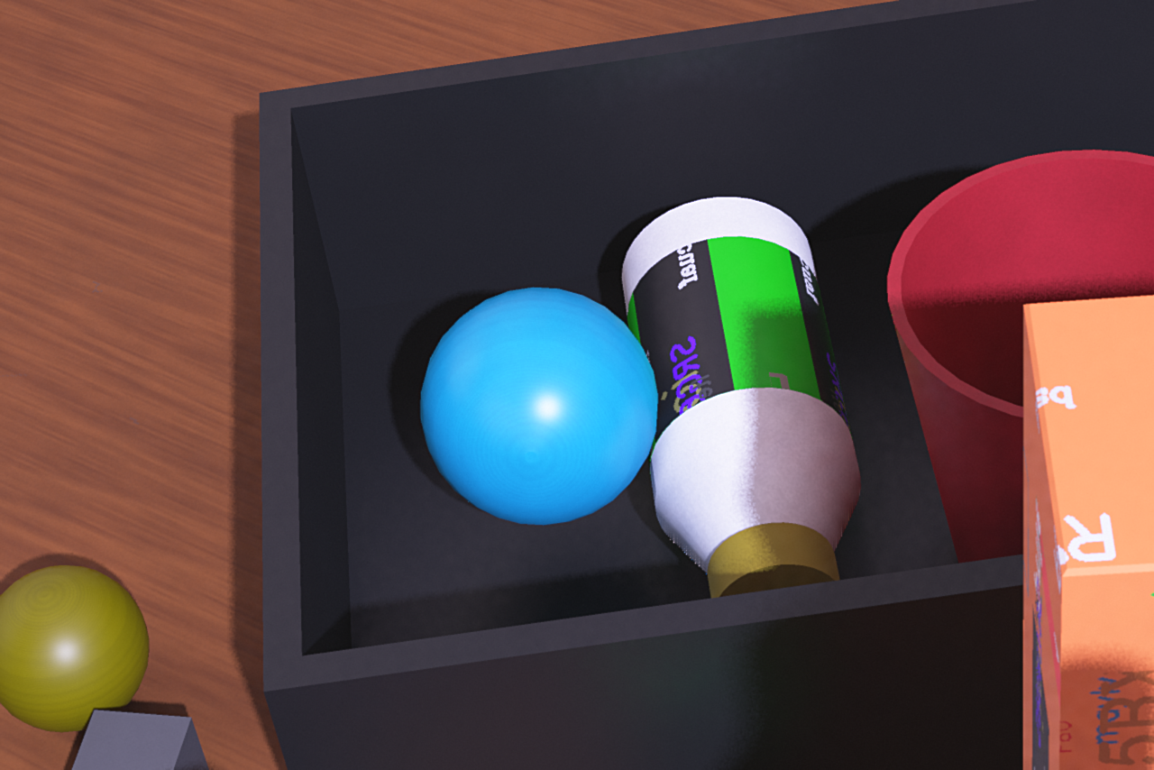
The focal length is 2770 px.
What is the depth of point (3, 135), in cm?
83.8
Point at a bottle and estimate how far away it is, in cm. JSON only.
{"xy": [742, 395], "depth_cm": 65.1}
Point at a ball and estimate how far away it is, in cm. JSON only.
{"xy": [539, 406], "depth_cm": 63.3}
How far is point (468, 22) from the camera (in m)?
0.85
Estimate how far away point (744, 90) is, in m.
0.72
